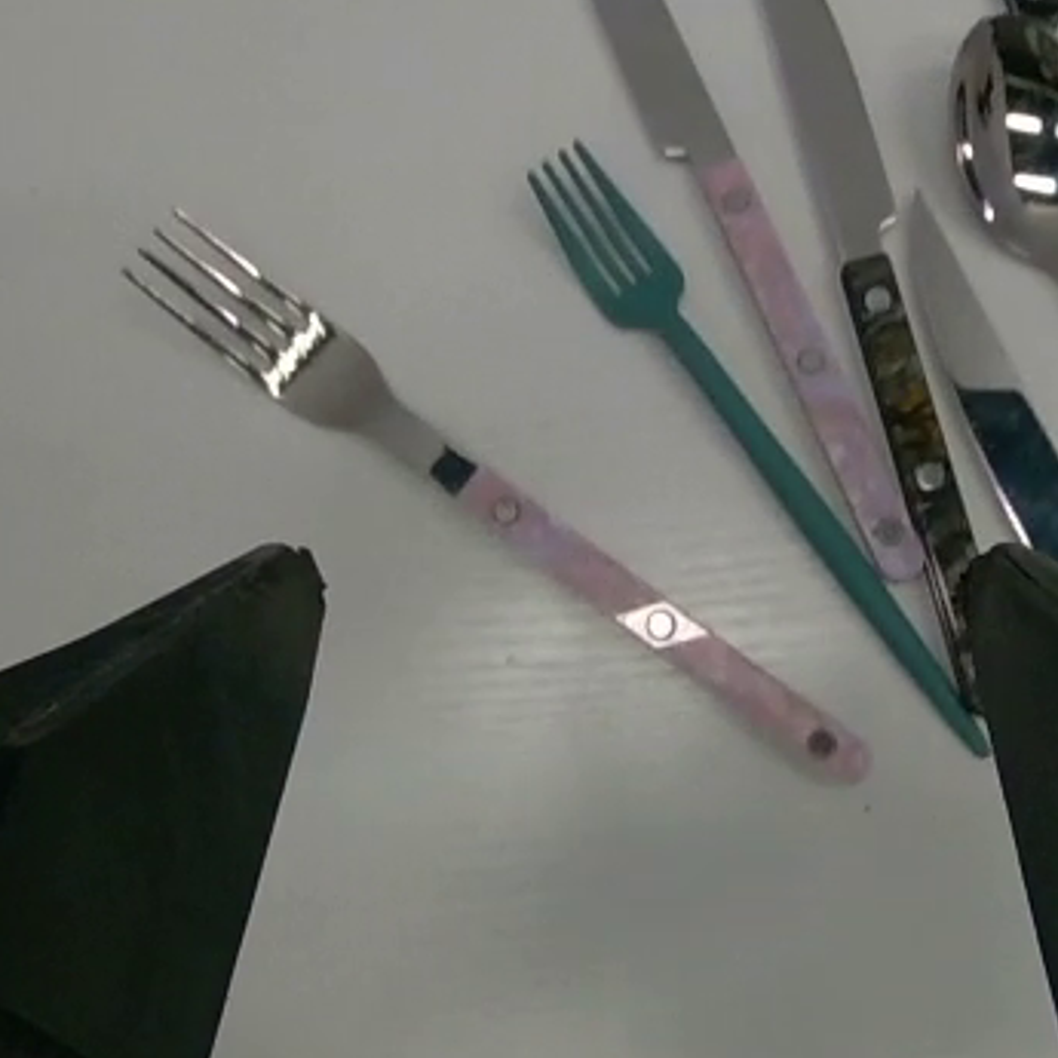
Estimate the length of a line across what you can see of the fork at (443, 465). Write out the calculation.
True span ≈ 22.2 cm
Edge pixels: (160, 253), (859, 777)
Span in pixels = √((859 - 160)² + (777 - 253)²) = 874 px
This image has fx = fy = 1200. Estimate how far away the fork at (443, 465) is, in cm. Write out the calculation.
Depth = focal length · true span / span in pixels = 1200 · 22.2 / 874 = 30.5 cm
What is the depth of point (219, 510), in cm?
29.9
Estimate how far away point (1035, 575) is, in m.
0.125
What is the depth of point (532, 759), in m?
0.283
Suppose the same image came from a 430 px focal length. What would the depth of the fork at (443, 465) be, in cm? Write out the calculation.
Depth = focal length · true span / span in pixels = 430 · 22.2 / 874 = 10.9 cm
